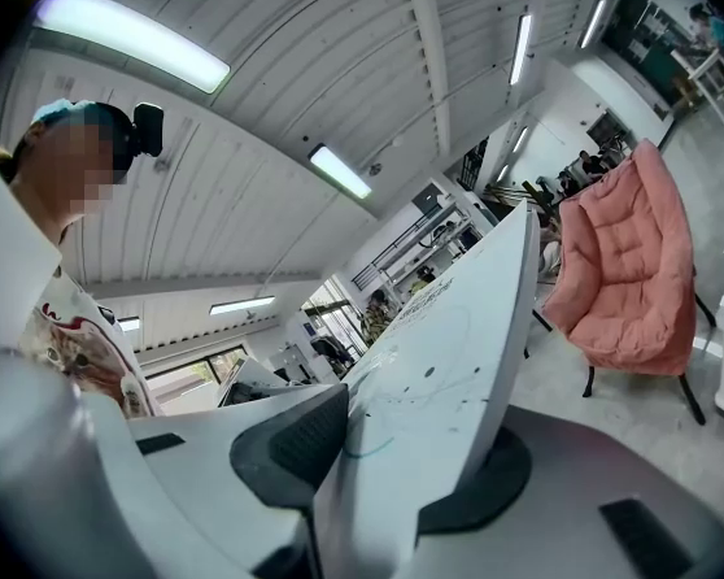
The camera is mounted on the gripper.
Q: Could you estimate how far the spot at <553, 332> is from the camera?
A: about 1.21m
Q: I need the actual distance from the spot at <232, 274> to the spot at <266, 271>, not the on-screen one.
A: about 0.62m
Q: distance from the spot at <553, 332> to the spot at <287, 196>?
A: about 3.16m
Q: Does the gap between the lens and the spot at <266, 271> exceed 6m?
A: no
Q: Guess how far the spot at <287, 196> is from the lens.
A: about 2.26m
